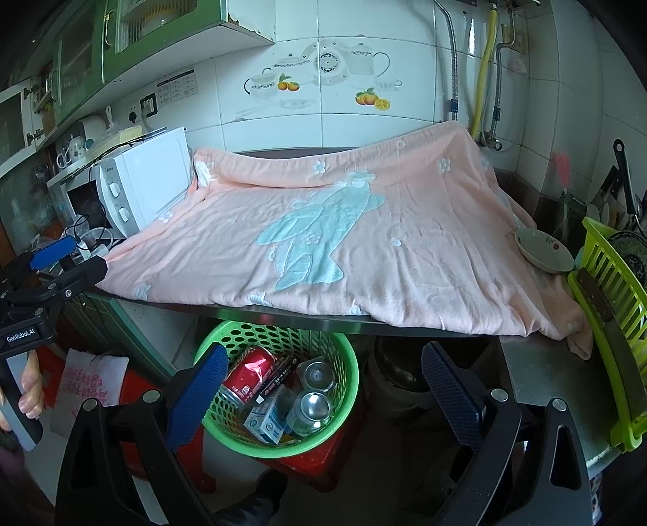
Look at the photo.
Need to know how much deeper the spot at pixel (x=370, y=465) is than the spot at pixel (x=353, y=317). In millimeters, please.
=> 384 mm
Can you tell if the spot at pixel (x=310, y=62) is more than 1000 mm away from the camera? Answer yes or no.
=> no
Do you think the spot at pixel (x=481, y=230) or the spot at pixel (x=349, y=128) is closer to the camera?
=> the spot at pixel (x=481, y=230)
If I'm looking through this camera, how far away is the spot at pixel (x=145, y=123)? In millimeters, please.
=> 627 mm
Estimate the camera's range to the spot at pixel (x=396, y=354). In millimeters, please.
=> 701 mm
